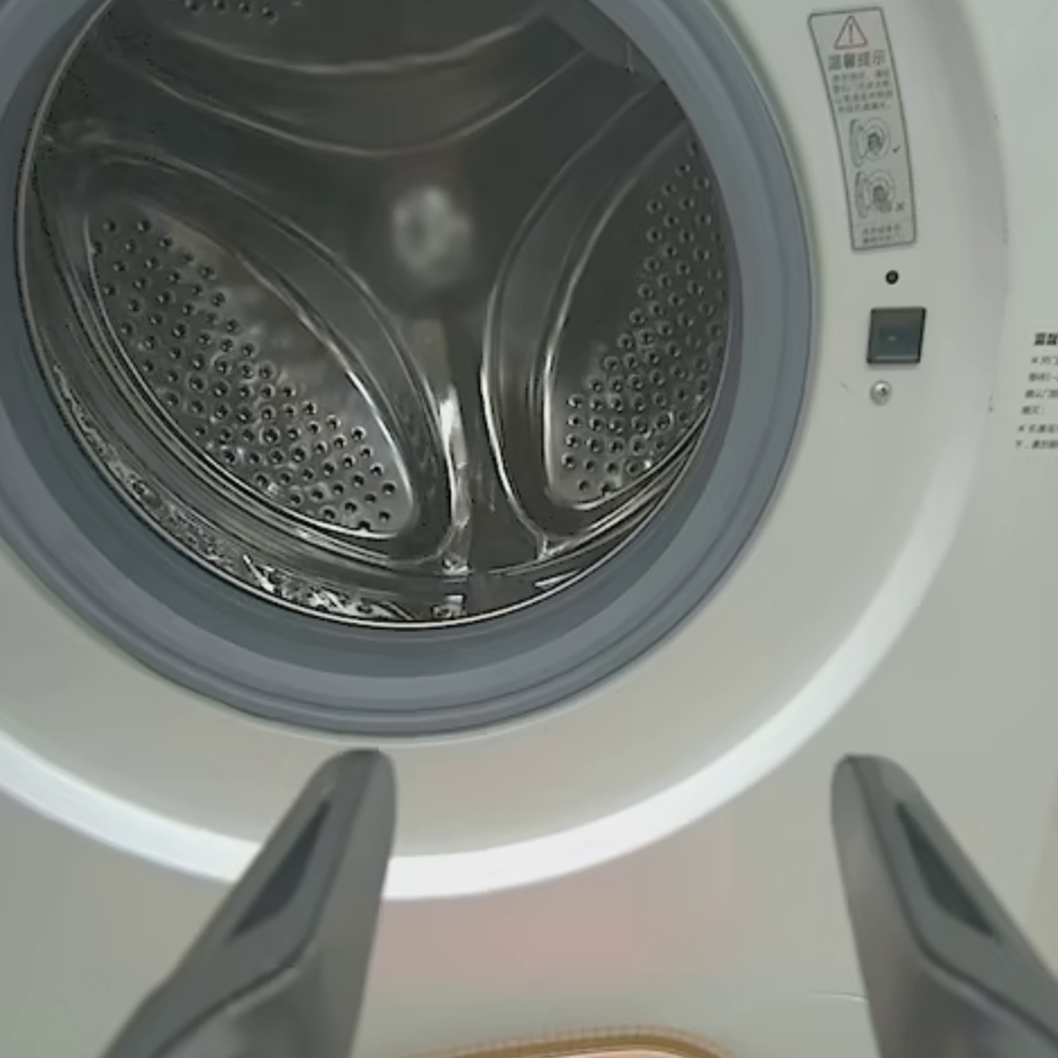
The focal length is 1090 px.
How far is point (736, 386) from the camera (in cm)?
42.1
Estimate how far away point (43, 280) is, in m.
0.411
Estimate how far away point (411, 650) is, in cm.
47.1
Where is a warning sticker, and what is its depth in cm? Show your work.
Location: (858, 125)
Edges: (844, 11), (893, 247)
Size in the image = √((893 - 844)² + (247 - 11)²) = 241 px
Actual size ≈ 7.9 cm
Distance = focal length × actual size / size in the image = 1090 × 7.9 / 241 = 35.7 cm
